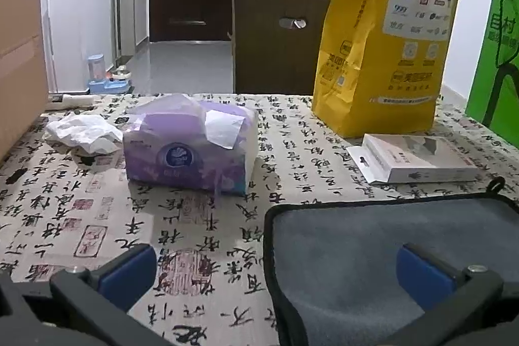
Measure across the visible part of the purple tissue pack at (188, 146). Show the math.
Physical size ≈ 9.3 cm
Edges: (183, 187), (195, 99)
Size in the image = √((195 - 183)² + (187 - 99)²) = 89 px
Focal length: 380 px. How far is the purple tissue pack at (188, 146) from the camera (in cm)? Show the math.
Distance = focal length × physical size / size in the image = 380 × 9.3 / 89 = 39.7 cm
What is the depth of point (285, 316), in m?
0.232
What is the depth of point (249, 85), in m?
1.215
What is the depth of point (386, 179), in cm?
43.5
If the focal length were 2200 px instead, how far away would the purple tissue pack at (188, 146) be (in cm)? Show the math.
Distance = focal length × physical size / size in the image = 2200 × 9.3 / 89 = 229.9 cm
